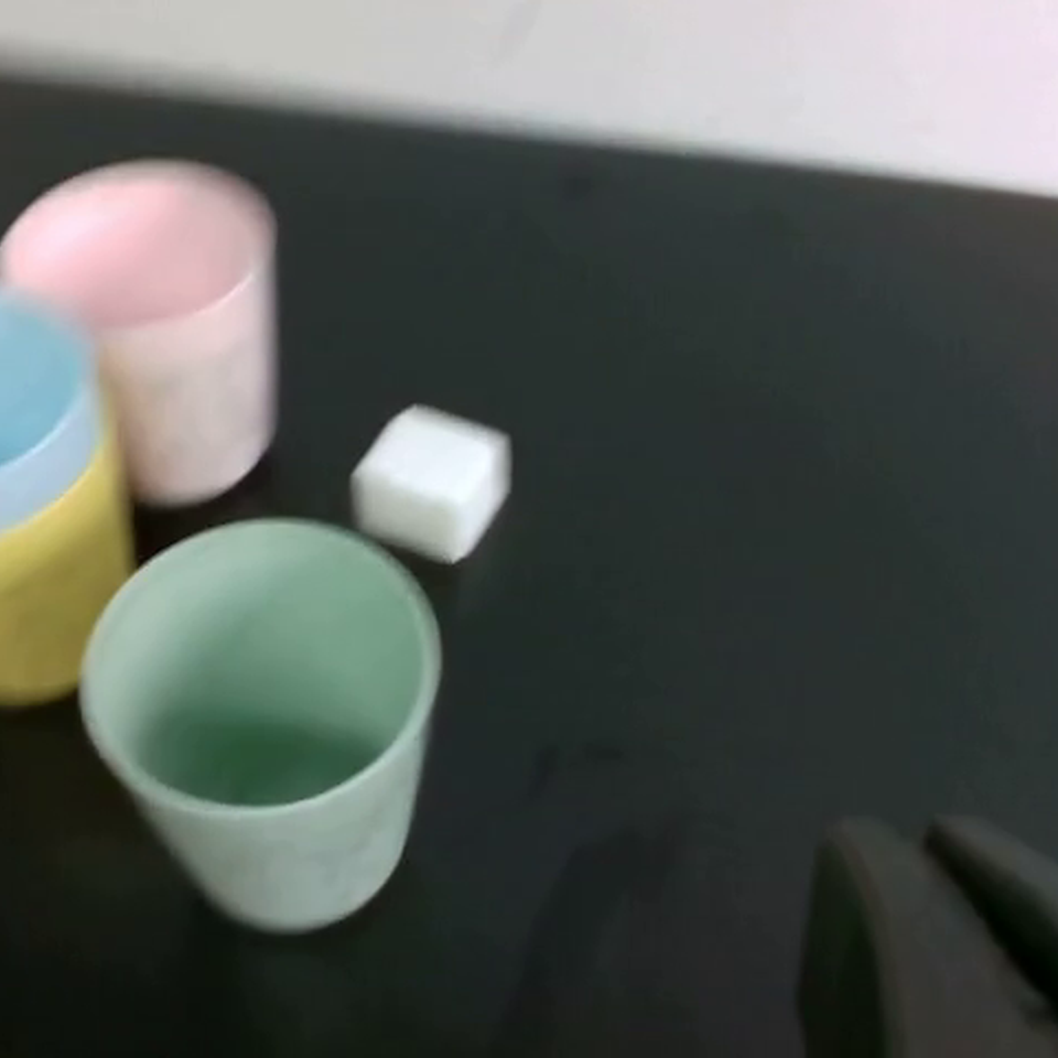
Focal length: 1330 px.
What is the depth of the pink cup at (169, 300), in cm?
41.6
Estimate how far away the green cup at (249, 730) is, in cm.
33.1
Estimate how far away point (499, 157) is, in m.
0.547
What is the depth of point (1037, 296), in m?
0.474
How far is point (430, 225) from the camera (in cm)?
52.0
